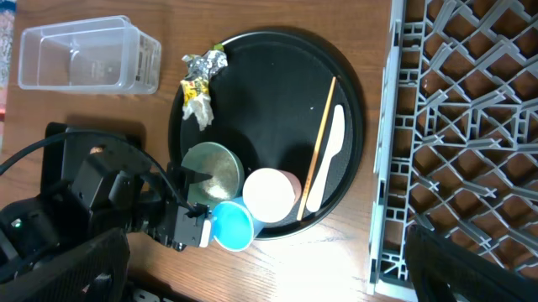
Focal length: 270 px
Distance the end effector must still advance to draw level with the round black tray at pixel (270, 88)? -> About 40.8 centimeters along the axis.
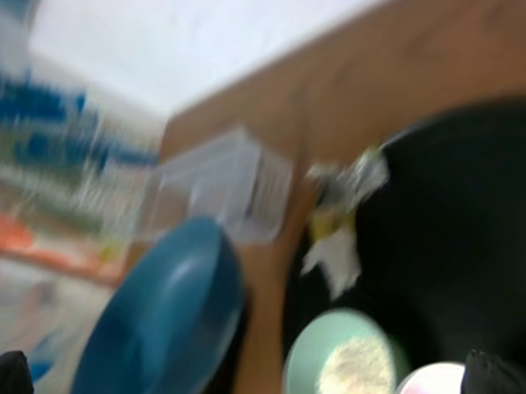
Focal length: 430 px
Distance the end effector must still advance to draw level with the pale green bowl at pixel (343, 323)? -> About 24.5 centimeters along the axis.
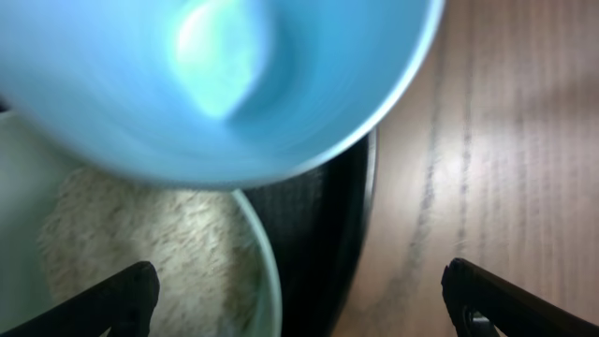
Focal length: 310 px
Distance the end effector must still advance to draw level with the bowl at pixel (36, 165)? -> About 3.9 centimeters along the axis.
